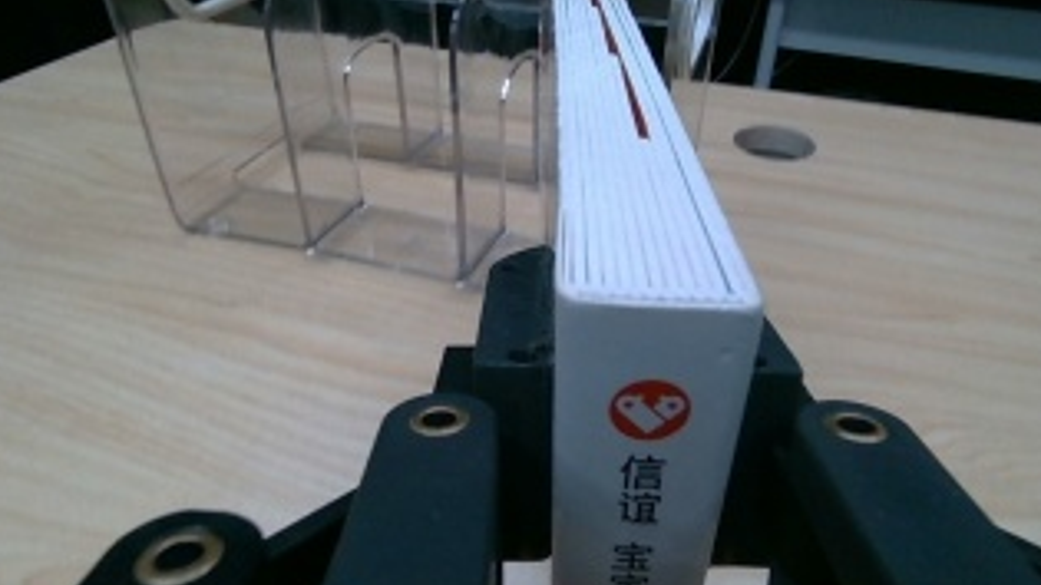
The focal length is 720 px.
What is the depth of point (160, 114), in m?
0.330
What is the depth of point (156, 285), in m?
0.328
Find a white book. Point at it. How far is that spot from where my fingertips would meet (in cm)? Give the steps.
Where the fingertips would meet: pixel (604, 329), depth ≈ 11.2 cm
White book: pixel (649, 302), depth ≈ 6.3 cm
Forward = object depth - fingertip depth = 6.3 - 11.2 = -4.9 cm
Right of the fingertips ≈ 0.0 cm
Down from the fingertips ≈ -0.5 cm
Distance = √(forward² + right² + down²) = √((-4.9)² + 0.0² + (-0.5)²) = 4.9 cm
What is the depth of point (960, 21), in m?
1.609
